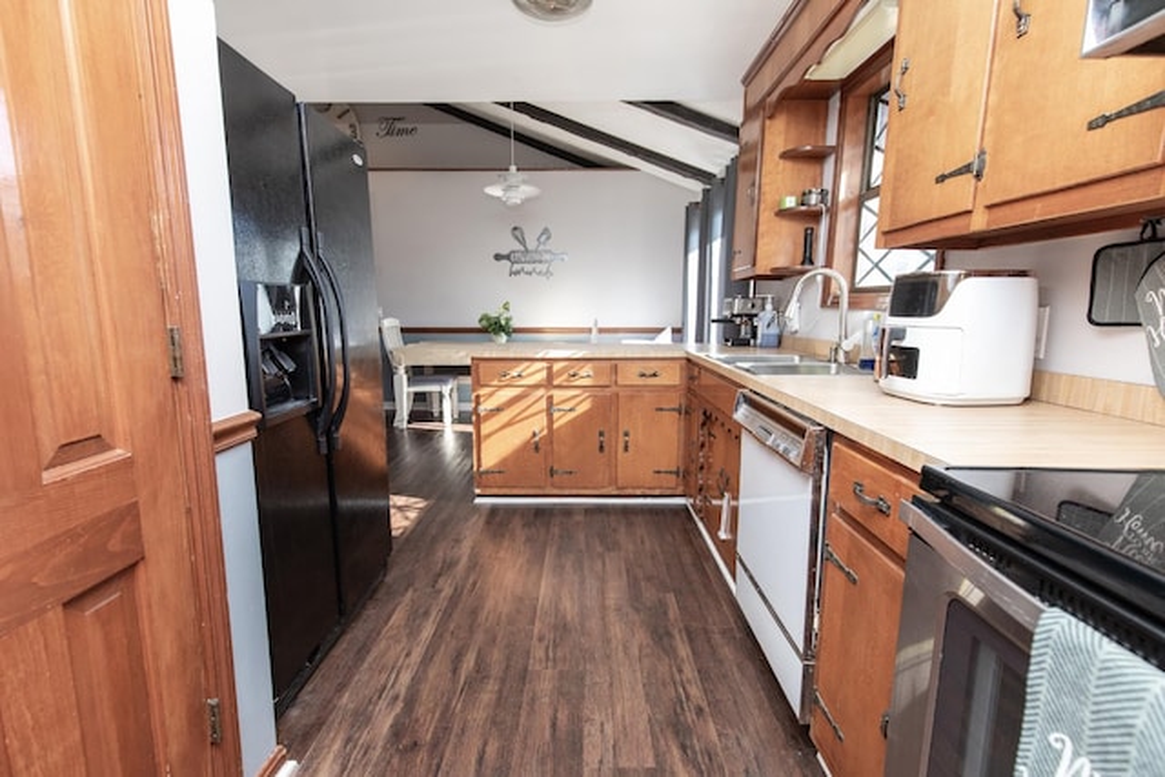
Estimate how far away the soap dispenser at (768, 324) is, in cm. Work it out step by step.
Opposite edges: (768, 295), (768, 348)
Actual size ≈ 31.3 cm
Apparent size = 348 - 295 = 53 px
Focal length ≈ 520 px
Depth = focal length * actual size / apparent size = 520 * 31.3 / 53 = 307.1 cm
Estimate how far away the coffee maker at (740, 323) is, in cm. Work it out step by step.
Opposite edges: (710, 320), (758, 320)
Actual size ≈ 28.9 cm
Apparent size = 758 - 710 = 48 px
Depth = focal length * actual size / apparent size = 520 * 28.9 / 48 = 313.1 cm
